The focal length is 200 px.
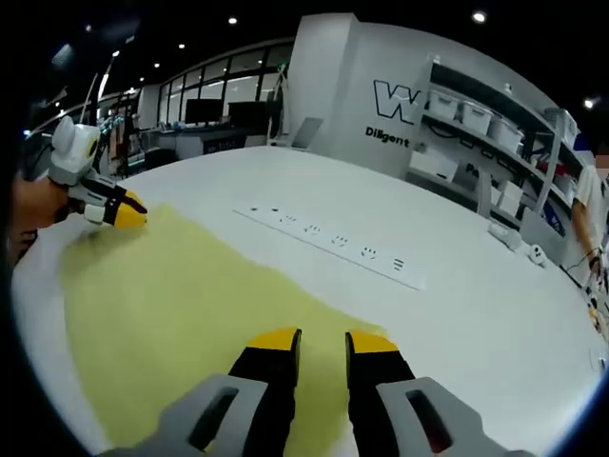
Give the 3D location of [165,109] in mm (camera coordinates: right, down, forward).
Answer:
(-4638, -4014, 3946)

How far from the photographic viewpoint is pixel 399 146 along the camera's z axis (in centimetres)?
201.8

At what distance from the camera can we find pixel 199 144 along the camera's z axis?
1.625 metres

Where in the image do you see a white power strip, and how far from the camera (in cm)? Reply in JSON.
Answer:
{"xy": [331, 247], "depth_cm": 25.9}

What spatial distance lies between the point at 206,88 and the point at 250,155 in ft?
15.308

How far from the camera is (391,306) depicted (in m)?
0.186

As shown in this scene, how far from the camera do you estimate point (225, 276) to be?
178mm

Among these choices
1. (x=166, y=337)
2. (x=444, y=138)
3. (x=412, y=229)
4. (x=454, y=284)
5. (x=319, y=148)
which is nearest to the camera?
(x=166, y=337)

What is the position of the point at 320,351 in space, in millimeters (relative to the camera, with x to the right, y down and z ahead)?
(4, 83, 132)

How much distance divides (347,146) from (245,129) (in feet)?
4.088

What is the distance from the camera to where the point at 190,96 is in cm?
344.4

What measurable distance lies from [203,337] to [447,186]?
1.910 meters

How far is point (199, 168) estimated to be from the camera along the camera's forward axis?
476 mm

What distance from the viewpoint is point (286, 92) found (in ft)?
6.293

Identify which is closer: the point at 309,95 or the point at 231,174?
the point at 231,174

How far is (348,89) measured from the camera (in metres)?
1.939

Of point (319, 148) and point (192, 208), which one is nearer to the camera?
point (192, 208)

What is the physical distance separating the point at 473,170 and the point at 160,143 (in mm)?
3980
